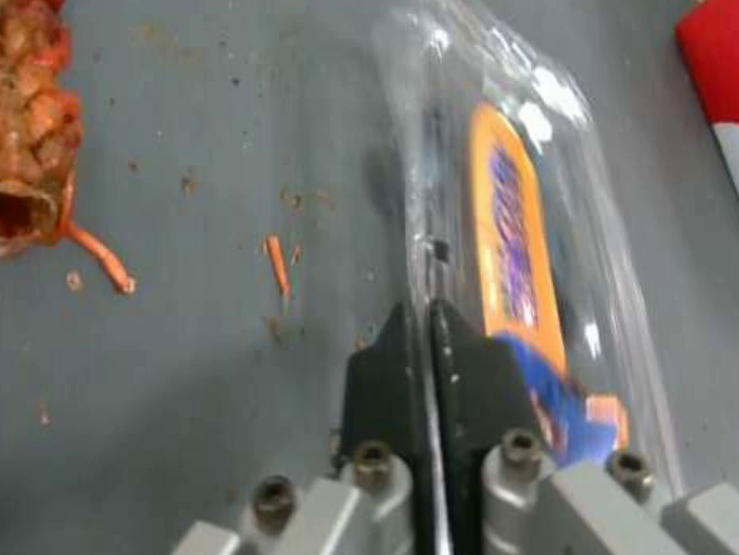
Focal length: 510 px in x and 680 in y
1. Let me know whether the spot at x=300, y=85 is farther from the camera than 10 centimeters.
Yes.
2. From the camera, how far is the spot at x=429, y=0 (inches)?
Approx. 9.0 inches.
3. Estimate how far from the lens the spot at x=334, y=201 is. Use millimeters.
Approx. 170 millimeters.
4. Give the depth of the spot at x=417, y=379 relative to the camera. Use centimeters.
Approx. 11.9 centimeters.
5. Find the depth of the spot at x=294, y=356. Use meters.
Approx. 0.147 meters.
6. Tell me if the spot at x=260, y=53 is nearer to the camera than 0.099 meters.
No.
